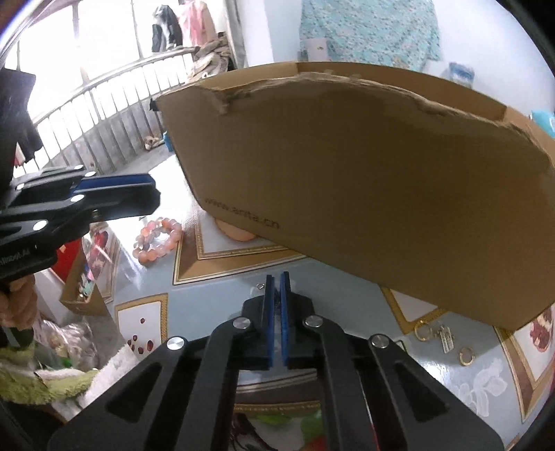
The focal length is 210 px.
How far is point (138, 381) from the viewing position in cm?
4.2

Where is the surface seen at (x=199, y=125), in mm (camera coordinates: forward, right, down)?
(113, -46, -63)

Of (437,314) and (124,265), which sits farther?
(124,265)

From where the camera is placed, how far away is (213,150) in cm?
12.4

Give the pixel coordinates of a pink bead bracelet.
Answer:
[157, 239]

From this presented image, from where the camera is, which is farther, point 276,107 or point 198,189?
point 198,189

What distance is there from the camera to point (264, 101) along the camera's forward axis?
0.081 metres

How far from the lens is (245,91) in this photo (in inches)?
3.23

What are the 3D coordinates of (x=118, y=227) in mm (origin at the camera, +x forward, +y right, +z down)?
(215, -195, -3)

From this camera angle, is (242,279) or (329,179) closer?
(329,179)

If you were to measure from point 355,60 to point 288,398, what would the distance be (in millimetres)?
2242

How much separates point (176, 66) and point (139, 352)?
2817 mm

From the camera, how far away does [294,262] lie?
150mm

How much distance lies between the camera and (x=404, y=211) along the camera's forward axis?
0.263 feet

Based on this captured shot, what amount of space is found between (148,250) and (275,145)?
152mm

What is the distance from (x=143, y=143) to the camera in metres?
1.906

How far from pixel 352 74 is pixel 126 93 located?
2.430 meters

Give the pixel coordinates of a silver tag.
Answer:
(446, 338)

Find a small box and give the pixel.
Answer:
(83, 295)

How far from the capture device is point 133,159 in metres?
1.836
